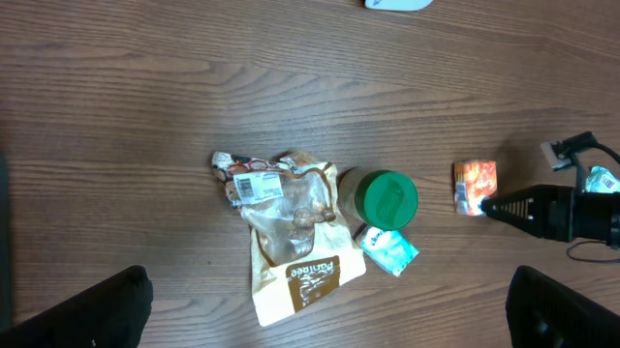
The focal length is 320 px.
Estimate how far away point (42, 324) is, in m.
0.065
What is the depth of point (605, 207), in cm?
35.4
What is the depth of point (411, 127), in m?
0.433
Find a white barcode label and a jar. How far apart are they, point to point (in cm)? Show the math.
White barcode label: at (259, 187), depth ~ 34.7 cm
Jar: at (378, 192), depth ~ 33.9 cm
Offset across the image ~ 12.9 cm
Depth offset = 34.7 - 33.9 = 0.8 cm
Total distance = sqrt(offset across the image**2 + depth offset**2) = sqrt(12.9**2 + 0.8**2) = 12.9 cm
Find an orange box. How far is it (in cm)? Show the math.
Pixel: (475, 172)
Edge pixels: (475, 160), (475, 215)
Span in the image = 215 - 160 = 55 px
True span ~ 7.7 cm
Distance = focal length * true span / span in the image = 320 * 7.7 / 55 = 44.8 cm
